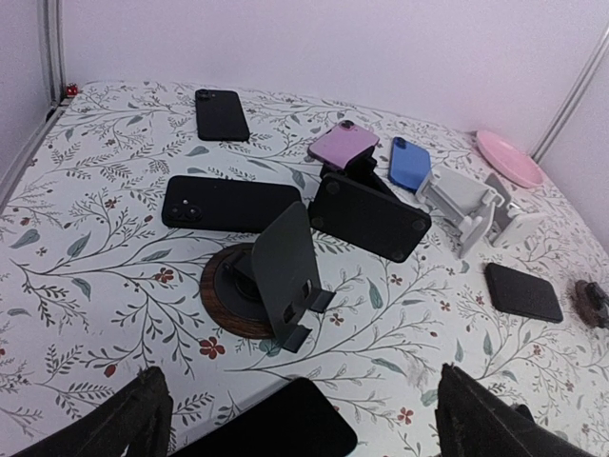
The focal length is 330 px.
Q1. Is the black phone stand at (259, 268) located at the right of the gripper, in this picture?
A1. nope

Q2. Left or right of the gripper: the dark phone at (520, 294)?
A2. right

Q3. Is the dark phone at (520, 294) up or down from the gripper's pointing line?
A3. down

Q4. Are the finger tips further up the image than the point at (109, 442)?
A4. yep

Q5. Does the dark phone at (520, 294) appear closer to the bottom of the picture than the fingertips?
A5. nope

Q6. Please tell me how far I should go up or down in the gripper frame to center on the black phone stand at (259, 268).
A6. down by 2.5 cm

